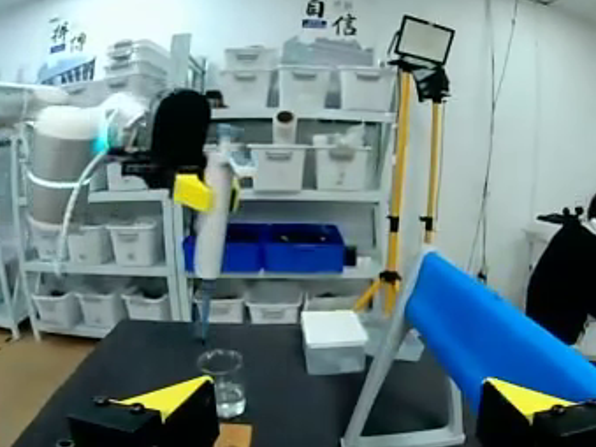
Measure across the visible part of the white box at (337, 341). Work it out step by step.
Physical size ≈ 10.2 cm
Endpoints: (305, 343), (367, 341)
Size in the image = sqrt((367 - 305)^2 + (343 - 341)^2) = 62 px
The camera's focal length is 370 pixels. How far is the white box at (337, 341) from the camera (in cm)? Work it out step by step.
Depth = focal length * physical size / size in the image = 370 * 10.2 / 62 = 60.9 cm
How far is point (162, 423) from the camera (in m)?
0.096
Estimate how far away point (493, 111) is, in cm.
240.4
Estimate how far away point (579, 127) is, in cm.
254.4
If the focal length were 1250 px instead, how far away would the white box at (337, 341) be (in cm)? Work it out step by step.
Depth = focal length * physical size / size in the image = 1250 * 10.2 / 62 = 205.6 cm
